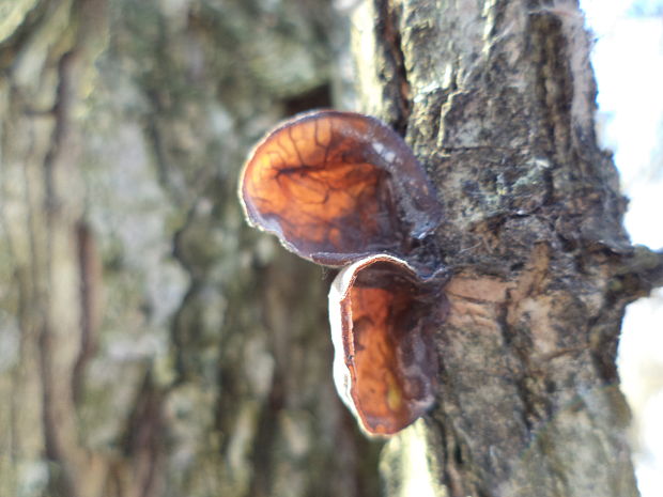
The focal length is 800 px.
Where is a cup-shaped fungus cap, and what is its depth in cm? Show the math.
Position in the image: (338, 187)
Edge pixels: (242, 172), (438, 206)
Size in the image = √((438 − 242)² + (206 − 172)²) = 199 px
Physical size ≈ 3.4 cm
Depth = focal length × physical size / size in the image = 800 × 3.4 / 199 = 13.7 cm
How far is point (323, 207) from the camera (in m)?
0.14
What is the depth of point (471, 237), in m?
0.13
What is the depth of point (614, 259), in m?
0.13
